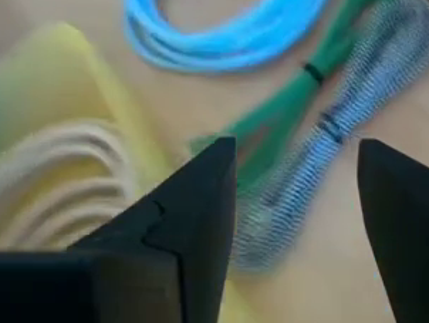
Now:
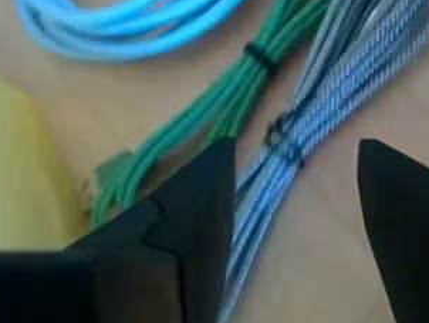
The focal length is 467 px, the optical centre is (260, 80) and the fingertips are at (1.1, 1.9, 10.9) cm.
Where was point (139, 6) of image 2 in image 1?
[228, 34]
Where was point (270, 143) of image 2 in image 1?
[321, 126]
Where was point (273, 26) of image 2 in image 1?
[322, 52]
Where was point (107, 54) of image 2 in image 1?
[199, 66]
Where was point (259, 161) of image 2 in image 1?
[312, 137]
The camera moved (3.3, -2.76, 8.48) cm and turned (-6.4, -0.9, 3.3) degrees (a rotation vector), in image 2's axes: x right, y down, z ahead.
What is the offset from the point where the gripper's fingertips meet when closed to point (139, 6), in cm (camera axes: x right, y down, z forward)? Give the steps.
Same point in image 1: (228, 34)
Lens distortion: small
With the camera's turn undone = (228, 34) rotated by (6.4, 0.9, -3.3) degrees = (231, -18)
Disparity in x = 231 - 139 = 92 px
Pixels from centre = 231 - 260 = -29 px
Depth = (focal length * move right - pixels from centre * move ahead) / disparity = (467 * 3.3 - (-29) * 8.48) / 92 = (1541.1 - (-245.92)) / 92 = 1787.02 / 92 = 19.4 cm
Right of the camera = (x - centre x) * depth / focal length = (139 - 260) * 19.4 / 467 = -5.0 cm
Down from the camera = (y - centre y) * depth / focal length = (6 - 80) * 19.4 / 467 = -3.1 cm
From the fingertips = (right, down, depth) - fingertips = (-5.0, -3.1, 19.4) - (1.1, 1.9, 10.9) = (-6.1, -5.0, 8.5) cm
Between the fingers? no
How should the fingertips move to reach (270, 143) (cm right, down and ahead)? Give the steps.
Same point in image 1: (321, 126)
Lens distortion: small
With the camera's turn undone = (321, 126) rotated by (6.4, 0.9, -3.3) degrees = (329, 70)
Disparity in y = 70 - 143 = -73 px
Pixels from centre = 70 - 80 = -10 px
Depth = (focal length * move down - pixels from centre * move ahead) / disparity = (467 * (-2.76) - (-10) * 8.48) / (-73) = (-1288.92 - (-84.8)) / (-73) = -1204.12 / (-73) = 16.5 cm
Right of the camera = (x - centre x) * depth / focal length = (270 - 260) * 16.5 / 467 = 0.4 cm
Down from the camera = (y - centre y) * depth / focal length = (143 - 80) * 16.5 / 467 = 2.2 cm
From the fingertips = (right, down, depth) - fingertips = (0.4, 2.2, 16.5) - (1.1, 1.9, 10.9) = (-0.7, 0.3, 5.6) cm
Between the fingers? no
